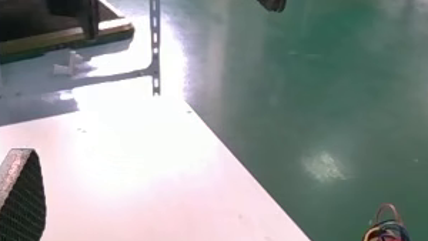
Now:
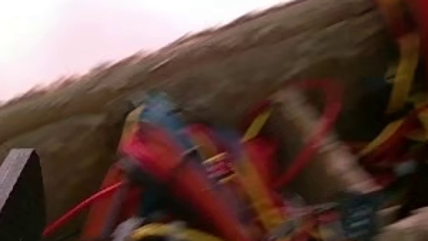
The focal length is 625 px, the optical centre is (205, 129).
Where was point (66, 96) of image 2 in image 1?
out of view
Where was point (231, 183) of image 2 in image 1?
out of view
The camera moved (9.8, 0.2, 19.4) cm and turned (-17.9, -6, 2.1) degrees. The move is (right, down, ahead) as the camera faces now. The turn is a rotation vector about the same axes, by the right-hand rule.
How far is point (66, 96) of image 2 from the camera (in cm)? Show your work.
In image 1: out of view, so can't triangulate
Estimated depth ≈ 23.6 cm
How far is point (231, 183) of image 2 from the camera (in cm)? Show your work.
In image 1: out of view, so can't triangulate
Estimated depth ≈ 21.0 cm
